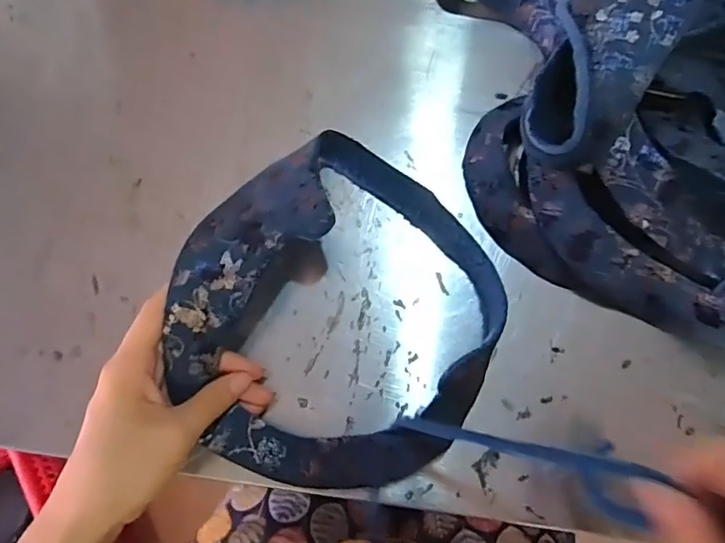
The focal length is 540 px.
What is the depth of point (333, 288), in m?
0.306
